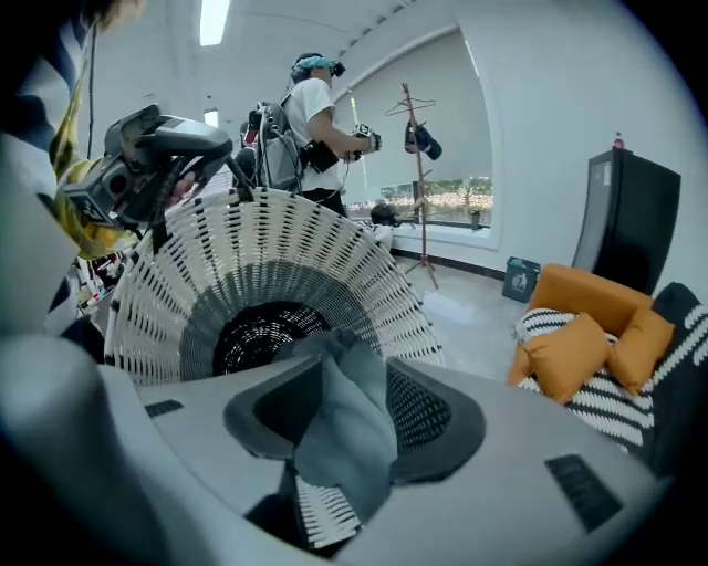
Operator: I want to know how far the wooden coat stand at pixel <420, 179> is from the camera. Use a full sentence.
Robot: The wooden coat stand at pixel <420, 179> sits 1.15 m from the camera.
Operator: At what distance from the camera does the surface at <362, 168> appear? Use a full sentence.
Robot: The distance from the camera to the surface at <362, 168> is 2.20 m.
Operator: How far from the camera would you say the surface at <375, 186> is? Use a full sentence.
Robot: The z-distance from the camera to the surface at <375, 186> is 2.18 m.
